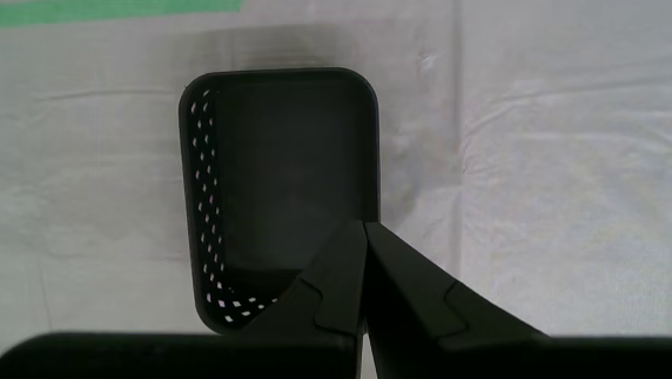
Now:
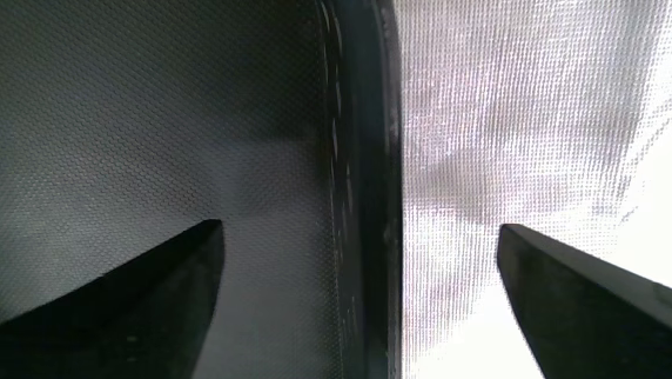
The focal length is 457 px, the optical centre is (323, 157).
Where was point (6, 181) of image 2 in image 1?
[265, 151]
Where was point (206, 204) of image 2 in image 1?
[326, 161]
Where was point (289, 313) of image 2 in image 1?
[350, 205]
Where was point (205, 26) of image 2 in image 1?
[333, 107]
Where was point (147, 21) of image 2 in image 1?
[317, 105]
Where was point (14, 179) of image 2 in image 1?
[268, 150]
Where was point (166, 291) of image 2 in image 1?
on the gripper
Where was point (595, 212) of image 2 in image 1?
[454, 170]
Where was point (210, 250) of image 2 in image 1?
on the gripper
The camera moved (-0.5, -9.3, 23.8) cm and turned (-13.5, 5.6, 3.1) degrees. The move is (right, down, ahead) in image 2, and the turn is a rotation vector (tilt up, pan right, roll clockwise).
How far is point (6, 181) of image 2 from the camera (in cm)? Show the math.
Match in image 1: (265, 151)
Lens distortion: small
Without the rotation = (265, 151) rotated by (13.5, -5.6, -3.1) degrees = (213, 44)
Disparity in x = 213 - 6 = 207 px
Pixels from centre = 213 - 323 = -110 px
Depth = (focal length * move right - pixels from centre * move ahead) / disparity = (457 * (-0.5) - (-110) * 23.8) / 207 = (-228.5 - (-2618)) / 207 = 2389.5 / 207 = 11.5 cm
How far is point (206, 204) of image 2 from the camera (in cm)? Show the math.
Match in image 1: (326, 161)
Lens distortion: small
Without the rotation = (326, 161) rotated by (13.5, -5.6, -3.1) degrees = (278, 52)
Disparity in y = 52 - 204 = -152 px
Pixels from centre = 52 - 157 = -105 px
Depth = (focal length * move down - pixels from centre * move ahead) / disparity = (457 * (-9.3) - (-105) * 23.8) / (-152) = (-4250.1 - (-2499)) / (-152) = -1751.1 / (-152) = 11.5 cm
